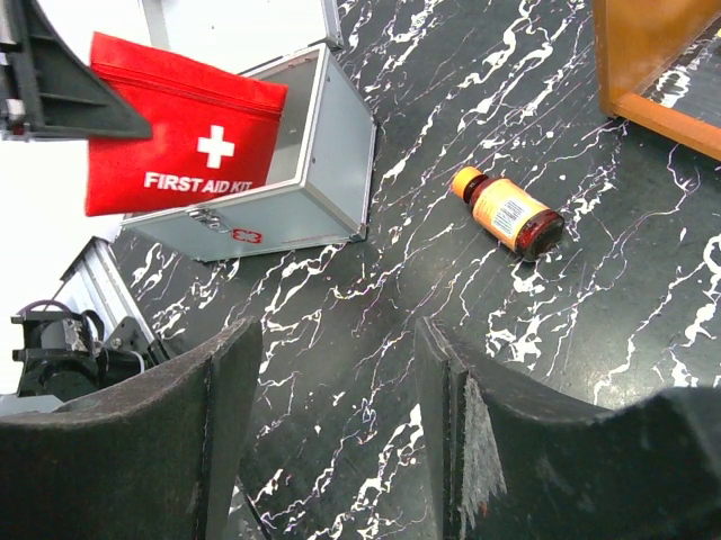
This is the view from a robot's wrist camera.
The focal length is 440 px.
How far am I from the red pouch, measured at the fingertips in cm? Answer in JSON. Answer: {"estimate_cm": 29.8}
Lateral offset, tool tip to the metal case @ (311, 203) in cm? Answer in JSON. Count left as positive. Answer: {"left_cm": 3.3}
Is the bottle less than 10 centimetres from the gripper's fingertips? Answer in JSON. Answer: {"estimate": false}
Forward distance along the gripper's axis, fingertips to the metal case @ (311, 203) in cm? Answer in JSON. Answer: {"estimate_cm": 22.2}
